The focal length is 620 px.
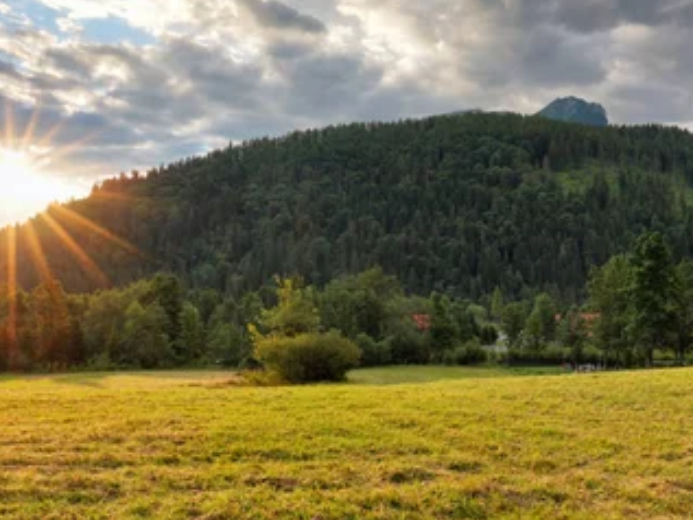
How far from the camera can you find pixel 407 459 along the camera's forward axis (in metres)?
11.8

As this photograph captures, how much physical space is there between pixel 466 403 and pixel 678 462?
27.4 feet

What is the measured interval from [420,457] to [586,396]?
383 inches

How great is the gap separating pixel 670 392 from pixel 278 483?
555 inches

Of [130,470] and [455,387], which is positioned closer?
[130,470]

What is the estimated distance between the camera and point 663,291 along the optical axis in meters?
61.2

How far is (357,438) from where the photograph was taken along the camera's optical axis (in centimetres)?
1384

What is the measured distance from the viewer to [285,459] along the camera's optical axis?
12.3m

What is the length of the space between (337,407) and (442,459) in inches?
285

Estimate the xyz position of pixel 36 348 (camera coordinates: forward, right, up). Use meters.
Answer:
(70.61, -31.26, -9.04)

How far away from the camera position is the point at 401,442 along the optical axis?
13236 millimetres

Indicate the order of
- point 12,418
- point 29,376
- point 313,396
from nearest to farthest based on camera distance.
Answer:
point 12,418 → point 313,396 → point 29,376

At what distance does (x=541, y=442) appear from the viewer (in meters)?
13.0

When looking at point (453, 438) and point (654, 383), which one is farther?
point (654, 383)

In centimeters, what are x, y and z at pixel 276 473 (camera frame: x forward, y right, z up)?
(1123, -113, -368)

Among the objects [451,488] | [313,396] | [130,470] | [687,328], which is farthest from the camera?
[687,328]

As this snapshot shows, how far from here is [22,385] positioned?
135ft

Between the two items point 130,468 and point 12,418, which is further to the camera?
point 12,418

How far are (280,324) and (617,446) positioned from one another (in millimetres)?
36530

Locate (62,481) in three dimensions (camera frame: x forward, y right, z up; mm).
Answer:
(11374, -4601, -3674)

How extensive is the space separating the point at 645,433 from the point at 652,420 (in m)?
1.63

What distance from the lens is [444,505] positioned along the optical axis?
9.23 m

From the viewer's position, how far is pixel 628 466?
10.9 meters
